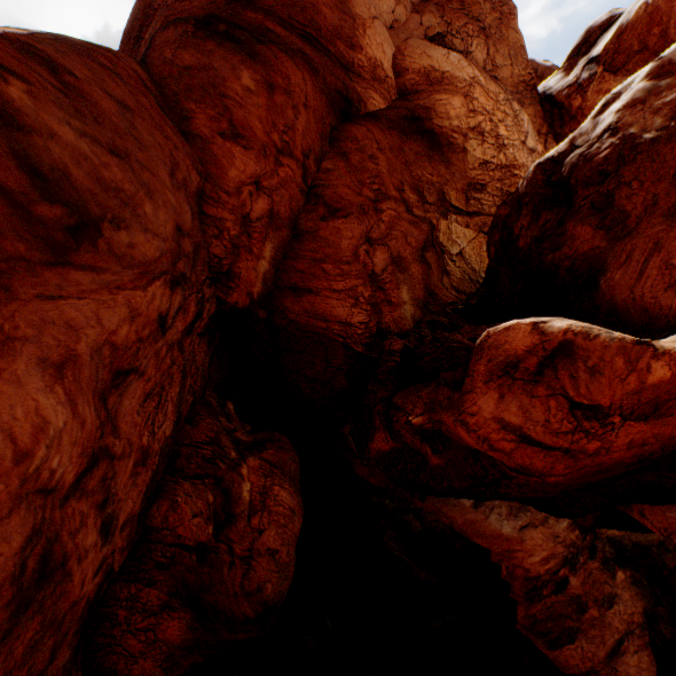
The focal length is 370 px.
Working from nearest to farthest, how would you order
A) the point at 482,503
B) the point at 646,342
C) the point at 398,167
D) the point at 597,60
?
1. the point at 646,342
2. the point at 482,503
3. the point at 398,167
4. the point at 597,60

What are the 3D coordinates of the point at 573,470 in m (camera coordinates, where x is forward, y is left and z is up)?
(7.97, -5.19, -2.93)

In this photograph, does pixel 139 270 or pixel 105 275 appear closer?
pixel 105 275

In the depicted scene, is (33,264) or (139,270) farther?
(139,270)

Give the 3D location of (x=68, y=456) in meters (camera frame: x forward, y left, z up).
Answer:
(7.75, 5.74, -2.54)

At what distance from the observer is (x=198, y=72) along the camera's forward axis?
12899 mm

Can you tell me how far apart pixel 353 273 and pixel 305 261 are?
2058 mm

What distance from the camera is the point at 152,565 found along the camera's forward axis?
1075 centimetres

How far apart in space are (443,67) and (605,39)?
467 inches

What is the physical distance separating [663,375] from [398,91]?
51.1ft

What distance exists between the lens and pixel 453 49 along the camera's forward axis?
20139 mm

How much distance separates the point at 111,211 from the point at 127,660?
1173 cm

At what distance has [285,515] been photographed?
12985 mm

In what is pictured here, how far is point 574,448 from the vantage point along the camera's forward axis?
7348 millimetres

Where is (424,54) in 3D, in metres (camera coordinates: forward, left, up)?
(16.48, -3.81, 12.42)

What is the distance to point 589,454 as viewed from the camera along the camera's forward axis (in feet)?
24.4

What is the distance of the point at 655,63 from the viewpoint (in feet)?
27.3

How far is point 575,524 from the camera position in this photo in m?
12.3

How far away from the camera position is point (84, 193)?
8.55 meters

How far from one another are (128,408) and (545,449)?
10256mm

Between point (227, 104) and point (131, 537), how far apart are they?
1421 centimetres

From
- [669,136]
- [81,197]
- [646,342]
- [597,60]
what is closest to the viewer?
[646,342]

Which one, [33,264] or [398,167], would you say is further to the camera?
[398,167]
